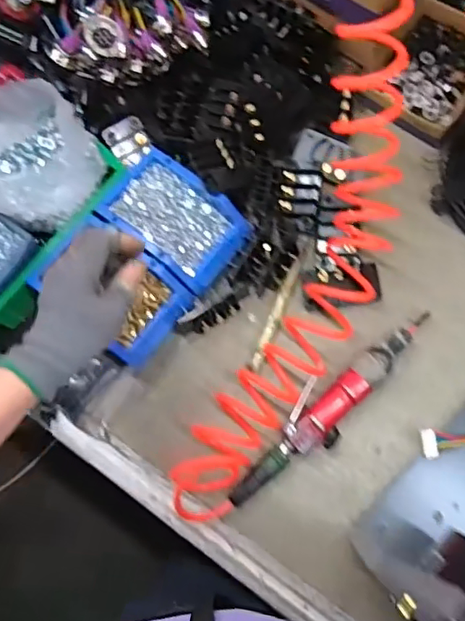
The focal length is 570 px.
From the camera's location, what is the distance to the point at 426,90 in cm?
71.9

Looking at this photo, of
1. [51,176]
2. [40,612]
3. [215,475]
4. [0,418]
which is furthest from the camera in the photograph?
[40,612]

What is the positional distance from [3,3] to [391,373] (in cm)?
63.7

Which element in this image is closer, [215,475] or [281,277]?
[215,475]

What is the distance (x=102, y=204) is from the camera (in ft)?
2.199

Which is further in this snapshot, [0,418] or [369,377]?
[369,377]

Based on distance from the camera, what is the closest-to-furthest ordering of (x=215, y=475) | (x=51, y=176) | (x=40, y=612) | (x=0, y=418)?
(x=0, y=418) < (x=215, y=475) < (x=51, y=176) < (x=40, y=612)

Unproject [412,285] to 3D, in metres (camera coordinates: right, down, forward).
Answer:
(0.217, -0.030, 0.660)

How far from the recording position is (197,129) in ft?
2.372

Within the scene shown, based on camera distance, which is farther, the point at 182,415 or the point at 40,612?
the point at 40,612

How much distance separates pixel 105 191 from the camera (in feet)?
2.213

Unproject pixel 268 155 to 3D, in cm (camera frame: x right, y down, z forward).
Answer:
(4.8, -19.6, 70.8)

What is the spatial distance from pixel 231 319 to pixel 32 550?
852mm

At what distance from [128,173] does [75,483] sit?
84.0cm

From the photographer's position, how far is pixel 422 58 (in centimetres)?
73.5

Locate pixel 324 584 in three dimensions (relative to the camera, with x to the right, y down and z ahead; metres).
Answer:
(0.101, 0.294, 0.615)

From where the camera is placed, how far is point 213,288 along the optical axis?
672mm

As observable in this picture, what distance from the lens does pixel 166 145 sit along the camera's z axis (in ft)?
2.378

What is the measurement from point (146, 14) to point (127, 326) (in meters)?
0.398

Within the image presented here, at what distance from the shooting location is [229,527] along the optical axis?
0.629 m

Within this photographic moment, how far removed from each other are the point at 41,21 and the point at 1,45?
0.062 meters

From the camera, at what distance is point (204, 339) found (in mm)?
687

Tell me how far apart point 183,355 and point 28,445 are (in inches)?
33.31
